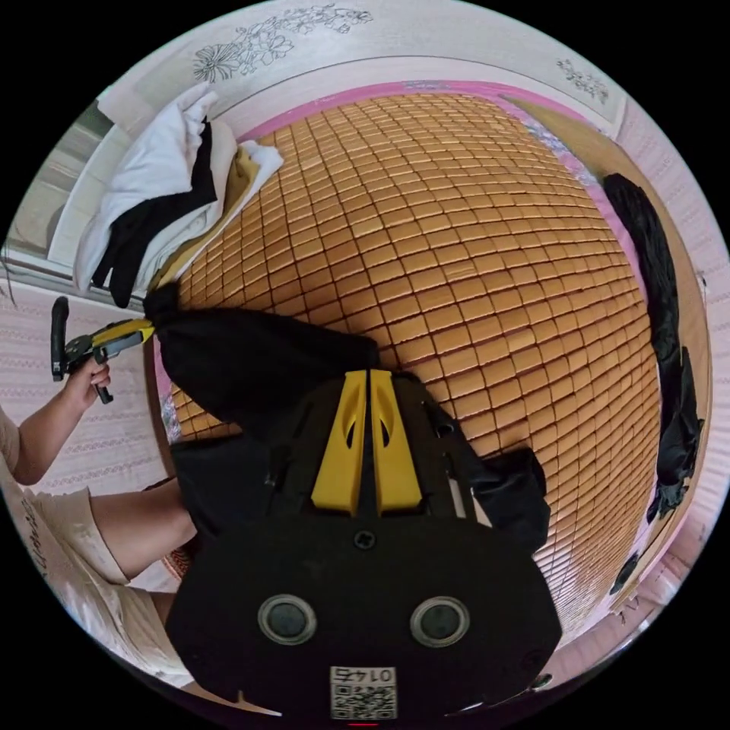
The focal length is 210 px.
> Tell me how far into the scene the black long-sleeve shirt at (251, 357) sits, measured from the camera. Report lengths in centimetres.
24.1 centimetres
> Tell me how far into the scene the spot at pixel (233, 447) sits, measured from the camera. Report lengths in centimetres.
25.1 centimetres
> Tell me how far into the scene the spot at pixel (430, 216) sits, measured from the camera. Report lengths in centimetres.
21.7 centimetres
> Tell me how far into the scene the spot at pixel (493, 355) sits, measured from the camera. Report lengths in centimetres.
20.8 centimetres
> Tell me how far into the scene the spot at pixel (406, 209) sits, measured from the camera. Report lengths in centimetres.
22.1 centimetres
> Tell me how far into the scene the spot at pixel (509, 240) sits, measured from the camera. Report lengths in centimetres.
20.3 centimetres
